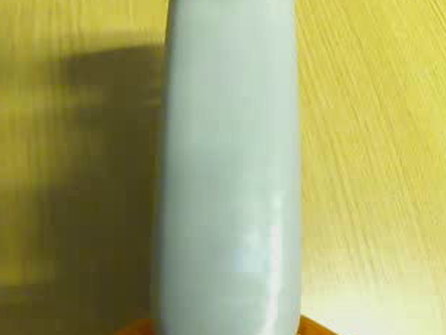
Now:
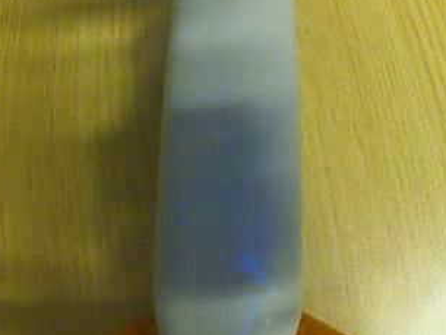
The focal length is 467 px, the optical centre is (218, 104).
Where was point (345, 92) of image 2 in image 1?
hidden
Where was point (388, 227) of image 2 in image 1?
hidden
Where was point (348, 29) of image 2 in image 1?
hidden
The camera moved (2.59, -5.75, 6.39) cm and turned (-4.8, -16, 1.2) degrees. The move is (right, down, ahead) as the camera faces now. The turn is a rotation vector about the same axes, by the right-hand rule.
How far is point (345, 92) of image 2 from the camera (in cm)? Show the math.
Same point in image 1: hidden, so can't triangulate
Depth ≈ 17.0 cm
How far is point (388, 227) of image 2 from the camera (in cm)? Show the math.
Same point in image 1: hidden, so can't triangulate
Depth ≈ 14.9 cm
